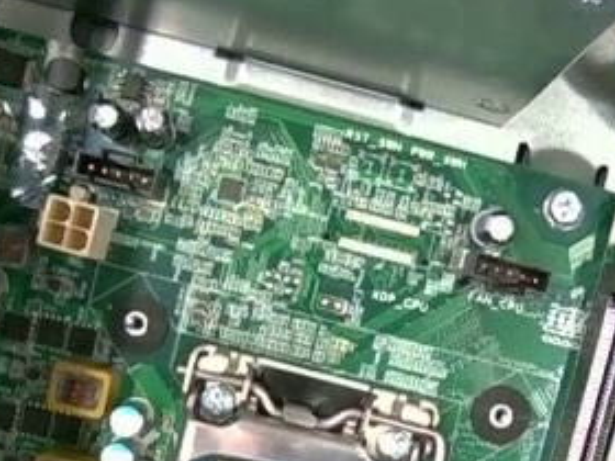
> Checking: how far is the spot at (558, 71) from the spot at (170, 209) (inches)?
3.1
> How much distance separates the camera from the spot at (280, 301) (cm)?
17.2
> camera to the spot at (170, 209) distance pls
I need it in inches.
6.8
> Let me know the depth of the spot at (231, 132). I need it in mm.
175
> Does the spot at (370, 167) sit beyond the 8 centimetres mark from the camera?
yes
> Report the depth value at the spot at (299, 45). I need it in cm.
16.4
